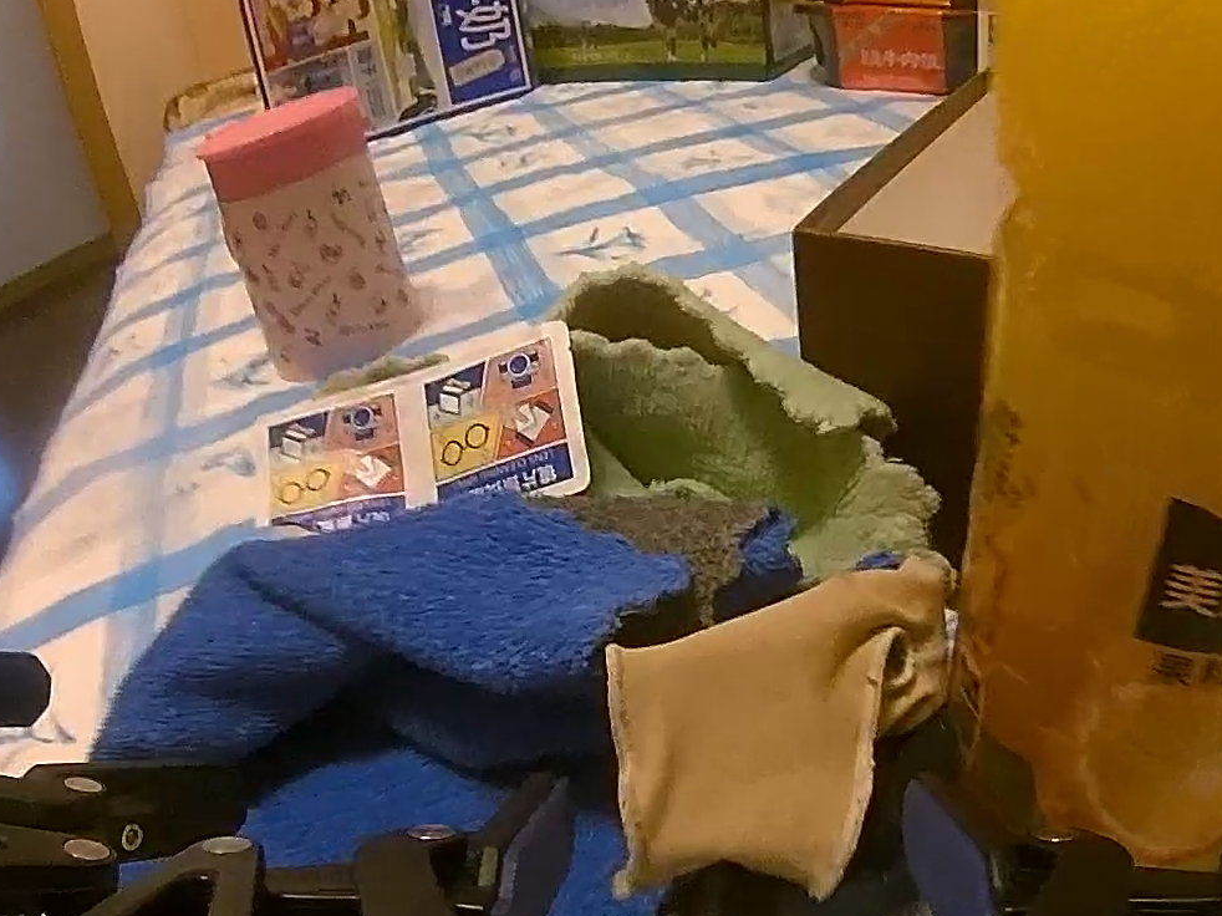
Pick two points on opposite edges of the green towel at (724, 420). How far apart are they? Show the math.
Physical size ≈ 10.2 cm
Edge pixels: (575, 364), (937, 502)
Size in the image = √((937 - 575)² + (502 - 364)²) = 387 px
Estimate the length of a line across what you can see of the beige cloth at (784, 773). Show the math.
Physical size ≈ 5.5 cm
Edge pixels: (777, 604), (790, 880)
Size in the image = √((790 - 777)² + (880 - 604)²) = 276 px
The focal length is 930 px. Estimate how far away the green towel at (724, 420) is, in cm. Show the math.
Distance = focal length × physical size / size in the image = 930 × 10.2 / 387 = 24.5 cm
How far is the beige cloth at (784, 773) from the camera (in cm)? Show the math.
Distance = focal length × physical size / size in the image = 930 × 5.5 / 276 = 18.5 cm
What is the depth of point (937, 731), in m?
0.216
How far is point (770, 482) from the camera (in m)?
0.254
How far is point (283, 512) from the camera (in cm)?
23.7
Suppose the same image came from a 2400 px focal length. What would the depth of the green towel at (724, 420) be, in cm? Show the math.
Distance = focal length × physical size / size in the image = 2400 × 10.2 / 387 = 63.3 cm
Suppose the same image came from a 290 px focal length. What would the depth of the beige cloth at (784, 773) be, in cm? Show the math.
Distance = focal length × physical size / size in the image = 290 × 5.5 / 276 = 5.8 cm
